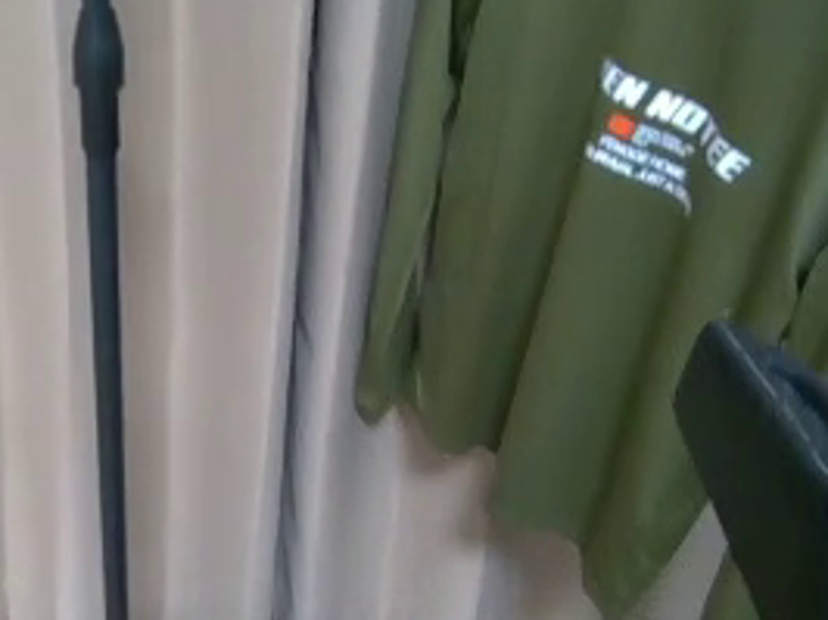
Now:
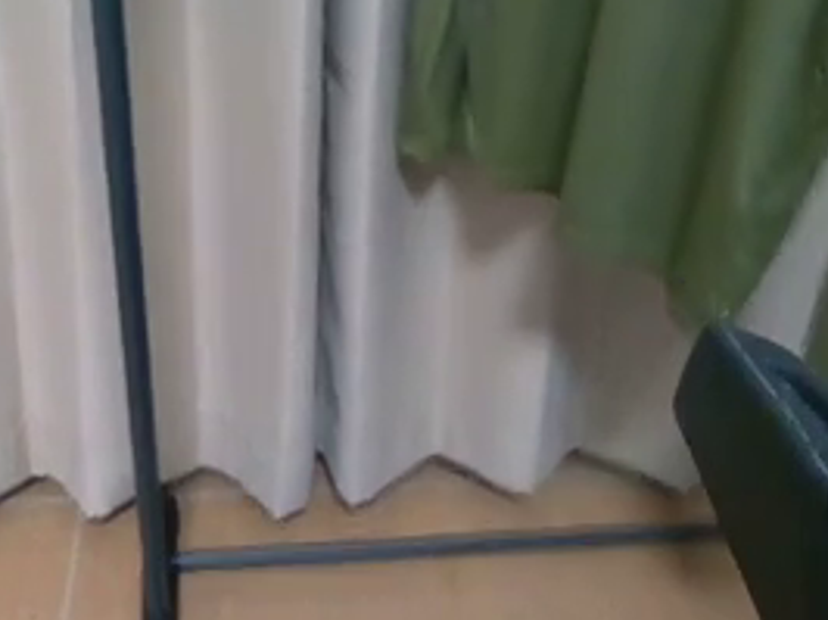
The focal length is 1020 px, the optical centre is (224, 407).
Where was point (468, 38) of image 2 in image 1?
[424, 313]
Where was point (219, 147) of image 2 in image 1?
[197, 377]
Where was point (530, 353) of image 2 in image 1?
[468, 557]
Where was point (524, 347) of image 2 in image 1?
[462, 551]
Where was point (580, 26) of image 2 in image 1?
[521, 331]
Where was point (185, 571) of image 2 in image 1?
out of view
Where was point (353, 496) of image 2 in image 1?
out of view
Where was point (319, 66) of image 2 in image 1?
[291, 326]
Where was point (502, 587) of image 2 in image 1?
out of view
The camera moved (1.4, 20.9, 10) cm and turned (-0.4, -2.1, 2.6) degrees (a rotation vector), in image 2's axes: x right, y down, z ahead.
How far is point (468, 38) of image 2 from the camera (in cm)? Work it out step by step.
Match in image 1: (424, 313)
Lens distortion: small
Corrected for the turn = (424, 313) rotated by (0.4, 2.1, -2.6) degrees = (459, 295)
Parallax in y = 295 − 38 = 257 px
Pixels from centre = 295 − 407 = -112 px
Depth = (focal length × move down − pixels from centre × move ahead) / parallax = (1020 × 20.9 − (-112) × 10) / 257 = (21318 − (-1120)) / 257 = 22438 / 257 = 87.3 cm
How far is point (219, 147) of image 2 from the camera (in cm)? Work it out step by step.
Match in image 1: (197, 377)
Lens distortion: small
Corrected for the turn = (197, 377) rotated by (0.4, 2.1, -2.6) degrees = (233, 370)
Parallax in y = 370 − 147 = 223 px
Pixels from centre = 370 − 407 = -37 px
Depth = (focal length × move down − pixels from centre × move ahead) / parallax = (1020 × 20.9 − (-37) × 10) / 223 = (21318 − (-370)) / 223 = 21688 / 223 = 97.3 cm
